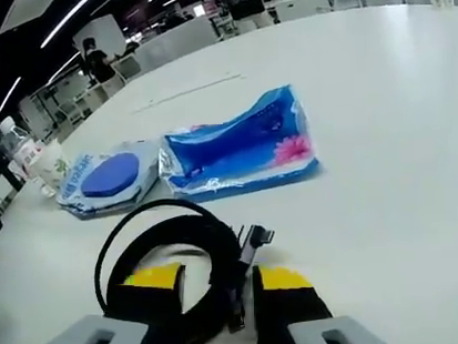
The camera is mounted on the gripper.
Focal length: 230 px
From the lens, the blue tissue pack is about 20.8 centimeters away.
The longest visible dimension of the blue tissue pack is 13.4 centimeters.
